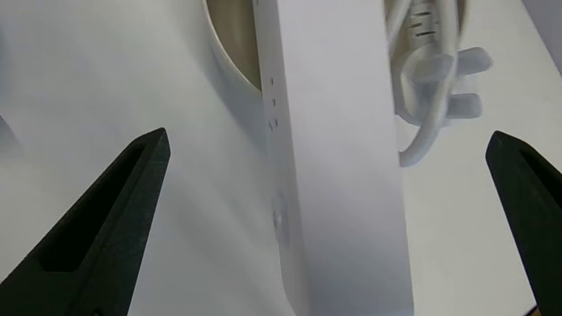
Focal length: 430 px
> Judging from the image, how far is the bowl at [232, 12] from the spot at [247, 143]?
Approximately 6.8 centimetres.
> The spot at [242, 250] — depth?
Approximately 23.4 centimetres.
> Range to the bowl at [232, 12]?
Approximately 21.2 centimetres.
> Please tell me the depth of the spot at [127, 17] as seen from the camera.
Approximately 21.8 centimetres.
> distance from camera to the spot at [542, 24]?
Approximately 27.8 centimetres.
